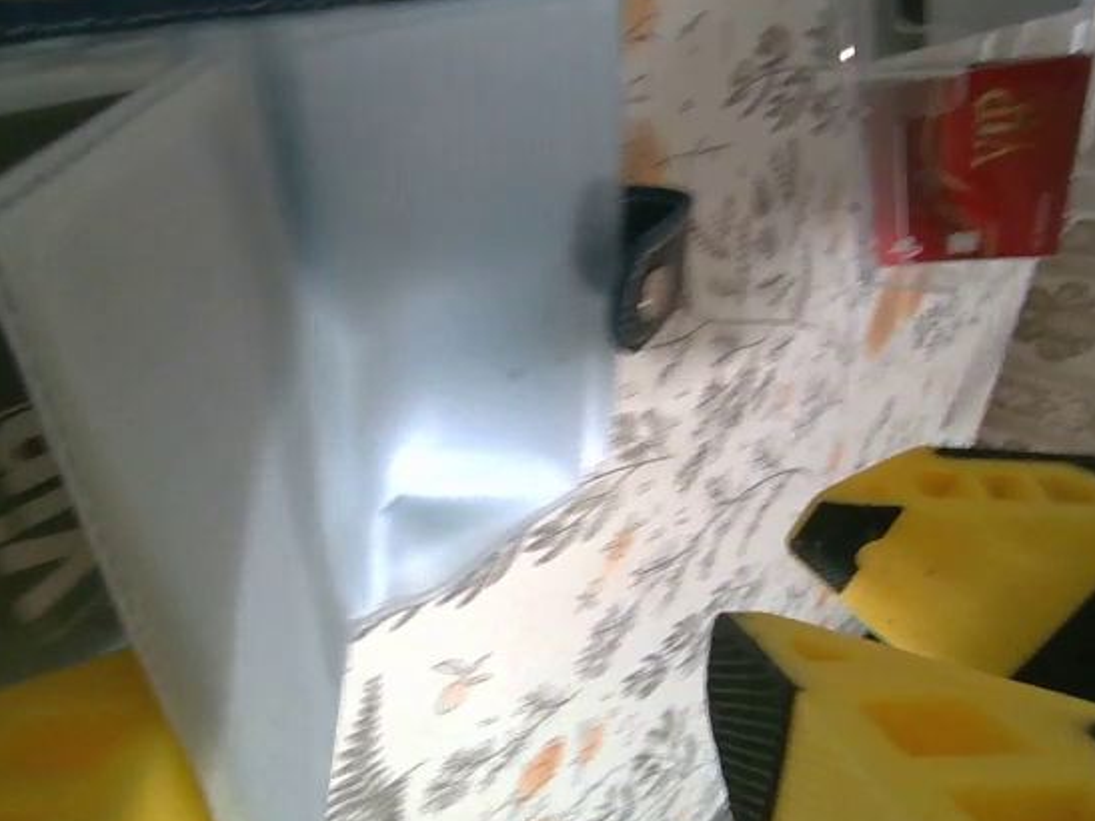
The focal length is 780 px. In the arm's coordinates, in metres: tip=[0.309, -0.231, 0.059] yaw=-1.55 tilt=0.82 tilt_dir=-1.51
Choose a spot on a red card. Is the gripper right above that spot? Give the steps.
Red card: at (975, 147)
Where the gripper would land: (332, 539)
Offset right in the picture ≈ 0.230 m
Offset up in the picture ≈ 0.030 m
Picture right, in the arm's axes = (cos(yaw), sin(yaw)) = (cos(-1.55), sin(-1.55)) = (0.021, -1.000)
Picture up, in the arm's axes = (-sin(yaw), cos(yaw)) = (1.000, 0.021)
Move = offset right × picture right + offset up × picture up = 0.230 × (0.021, -1.000) + 0.030 × (1.000, 0.021) = (0.035, -0.229) m
New position = tip + move = (0.309, -0.231) + (0.035, -0.229) = (0.344, -0.460) m
Distance to move = √(0.035² + (-0.229)²) = 0.232 m
Lined up (within 0.02 m)? 0.232 ≥ 0.02, so no
